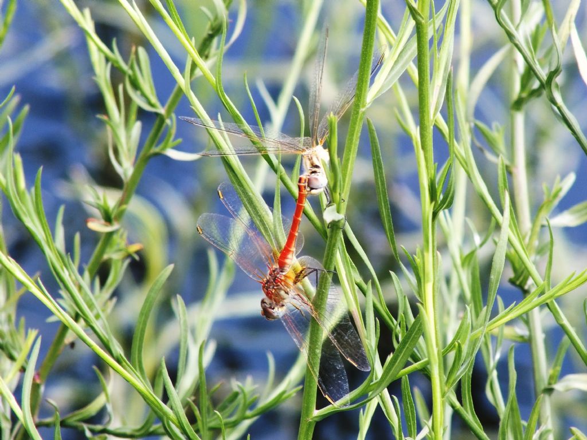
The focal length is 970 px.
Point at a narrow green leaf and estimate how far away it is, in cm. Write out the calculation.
Pixel: (382, 189)
Opposite edges: (368, 118), (396, 261)
Size in the image = sqrt((396 - 368)^2 + (261 - 118)^2) = 146 px
True size ≈ 2.7 cm
Distance = focal length * true size / size in the image = 970 * 2.7 / 146 = 17.9 cm
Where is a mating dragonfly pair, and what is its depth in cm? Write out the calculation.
Pixel: (286, 264)
Opposite edges: (327, 29), (330, 401)
Size in the image = sqrt((330 - 327)^2 + (401 - 29)^2) = 372 px
True size ≈ 8.0 cm
Distance = focal length * true size / size in the image = 970 * 8.0 / 372 = 20.9 cm
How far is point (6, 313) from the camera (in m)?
0.232
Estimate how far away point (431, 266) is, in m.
0.173
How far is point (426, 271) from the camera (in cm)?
17.3
